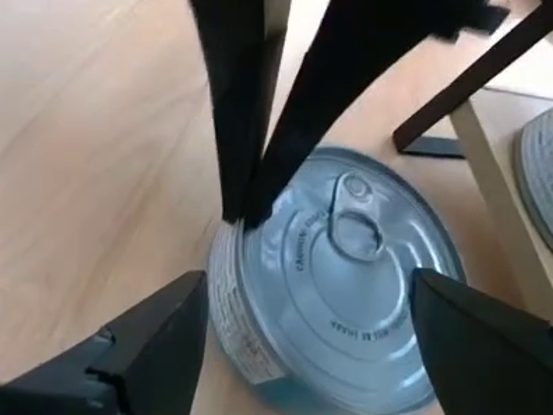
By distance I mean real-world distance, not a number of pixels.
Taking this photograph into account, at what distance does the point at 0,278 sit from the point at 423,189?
0.591 feet

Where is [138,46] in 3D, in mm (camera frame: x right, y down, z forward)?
(-54, -63, 178)

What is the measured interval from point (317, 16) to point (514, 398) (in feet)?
0.714

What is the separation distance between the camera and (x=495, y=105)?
0.198 meters

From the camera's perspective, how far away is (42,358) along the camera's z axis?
0.118 metres

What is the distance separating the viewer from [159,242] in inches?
5.82

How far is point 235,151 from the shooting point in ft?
0.374

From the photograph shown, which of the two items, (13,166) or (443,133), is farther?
(443,133)

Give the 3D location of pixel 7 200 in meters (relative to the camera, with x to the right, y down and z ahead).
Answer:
(-0.079, -0.002, 0.131)

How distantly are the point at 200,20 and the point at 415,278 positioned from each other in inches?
2.93

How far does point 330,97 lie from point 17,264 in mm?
97

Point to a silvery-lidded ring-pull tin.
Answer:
(342,291)

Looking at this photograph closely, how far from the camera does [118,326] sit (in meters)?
0.074

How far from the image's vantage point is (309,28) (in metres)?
0.235

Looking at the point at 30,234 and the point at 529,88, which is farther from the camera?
the point at 529,88

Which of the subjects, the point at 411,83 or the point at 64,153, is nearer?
the point at 64,153

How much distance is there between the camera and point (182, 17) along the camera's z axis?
19.6 centimetres

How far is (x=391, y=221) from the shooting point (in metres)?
0.157
